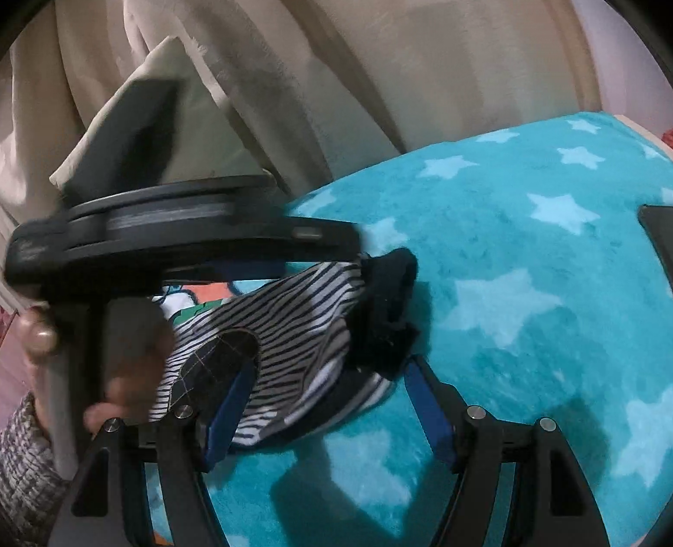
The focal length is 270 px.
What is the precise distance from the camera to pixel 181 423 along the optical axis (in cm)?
6.1

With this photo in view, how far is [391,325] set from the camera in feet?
0.37

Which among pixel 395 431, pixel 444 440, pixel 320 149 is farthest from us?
pixel 320 149

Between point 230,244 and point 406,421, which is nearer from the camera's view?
point 230,244

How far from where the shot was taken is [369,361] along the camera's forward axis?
11.6 centimetres

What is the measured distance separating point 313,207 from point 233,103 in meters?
0.16

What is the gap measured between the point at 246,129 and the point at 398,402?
0.32 meters

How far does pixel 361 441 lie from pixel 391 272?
8.2 cm

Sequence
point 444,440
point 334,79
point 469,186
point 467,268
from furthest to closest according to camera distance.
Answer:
point 334,79, point 469,186, point 467,268, point 444,440

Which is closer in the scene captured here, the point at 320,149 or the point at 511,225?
the point at 511,225

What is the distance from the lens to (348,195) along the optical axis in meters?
0.28

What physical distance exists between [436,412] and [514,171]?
212 mm

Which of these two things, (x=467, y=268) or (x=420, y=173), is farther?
(x=420, y=173)

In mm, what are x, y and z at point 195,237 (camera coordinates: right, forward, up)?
(-38, 65, 10)

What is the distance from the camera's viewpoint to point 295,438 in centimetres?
12.0

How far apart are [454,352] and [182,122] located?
31.3 centimetres

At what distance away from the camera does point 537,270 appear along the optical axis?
0.12 meters

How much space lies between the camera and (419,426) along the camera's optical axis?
0.330 feet

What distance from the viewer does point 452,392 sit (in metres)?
0.08

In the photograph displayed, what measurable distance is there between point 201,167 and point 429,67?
0.29 metres

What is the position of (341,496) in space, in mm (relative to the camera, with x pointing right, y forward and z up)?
(3, 91, -102)

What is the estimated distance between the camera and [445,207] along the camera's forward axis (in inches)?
7.54

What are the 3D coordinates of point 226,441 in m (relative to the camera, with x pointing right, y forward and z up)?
(-0.037, 0.070, -0.056)
